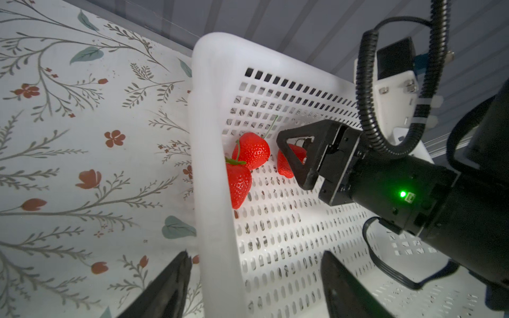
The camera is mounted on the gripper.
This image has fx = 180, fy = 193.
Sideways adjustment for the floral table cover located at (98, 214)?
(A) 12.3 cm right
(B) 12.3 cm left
B
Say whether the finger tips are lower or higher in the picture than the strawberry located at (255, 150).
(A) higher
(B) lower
B
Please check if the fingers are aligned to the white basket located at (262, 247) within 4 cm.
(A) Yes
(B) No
B
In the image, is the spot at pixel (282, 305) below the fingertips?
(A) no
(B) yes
B
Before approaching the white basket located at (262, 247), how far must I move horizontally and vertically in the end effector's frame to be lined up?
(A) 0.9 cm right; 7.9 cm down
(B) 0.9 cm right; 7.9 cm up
A
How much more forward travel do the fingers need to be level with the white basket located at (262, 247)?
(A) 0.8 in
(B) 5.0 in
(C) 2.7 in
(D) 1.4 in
C
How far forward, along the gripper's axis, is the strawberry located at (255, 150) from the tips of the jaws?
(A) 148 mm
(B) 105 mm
B
